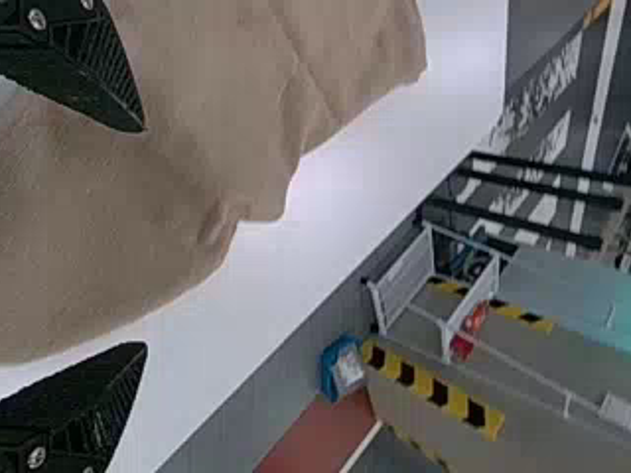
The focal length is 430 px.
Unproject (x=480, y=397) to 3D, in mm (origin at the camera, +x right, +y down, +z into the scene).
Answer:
(782, 764, 2031)

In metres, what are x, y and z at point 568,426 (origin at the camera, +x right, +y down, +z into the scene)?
(1.082, 0.813, 1.820)

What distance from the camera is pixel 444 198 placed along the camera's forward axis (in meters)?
2.57

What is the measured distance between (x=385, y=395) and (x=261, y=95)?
238.1cm

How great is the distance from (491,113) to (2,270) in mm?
823

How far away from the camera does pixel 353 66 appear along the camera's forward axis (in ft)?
1.58

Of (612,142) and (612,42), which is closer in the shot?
(612,42)

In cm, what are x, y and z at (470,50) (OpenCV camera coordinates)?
(25.7, -30.9, 70.6)

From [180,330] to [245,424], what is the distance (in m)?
1.60

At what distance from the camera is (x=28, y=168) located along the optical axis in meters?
0.27

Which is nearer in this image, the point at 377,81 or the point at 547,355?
the point at 377,81

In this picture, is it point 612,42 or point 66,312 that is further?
point 612,42

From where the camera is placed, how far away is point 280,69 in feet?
1.30

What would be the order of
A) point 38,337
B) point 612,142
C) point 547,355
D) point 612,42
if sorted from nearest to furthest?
point 38,337 < point 547,355 < point 612,42 < point 612,142

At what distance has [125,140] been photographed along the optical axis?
298mm

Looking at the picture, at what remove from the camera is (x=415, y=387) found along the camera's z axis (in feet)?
7.18

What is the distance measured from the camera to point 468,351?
2.05 m

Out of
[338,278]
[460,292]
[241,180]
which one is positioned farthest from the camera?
[460,292]

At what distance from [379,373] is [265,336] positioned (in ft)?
6.42

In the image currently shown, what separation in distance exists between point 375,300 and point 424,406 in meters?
0.60

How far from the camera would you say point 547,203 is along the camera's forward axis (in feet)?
14.80

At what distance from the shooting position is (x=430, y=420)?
226.4 cm

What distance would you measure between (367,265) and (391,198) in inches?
62.17
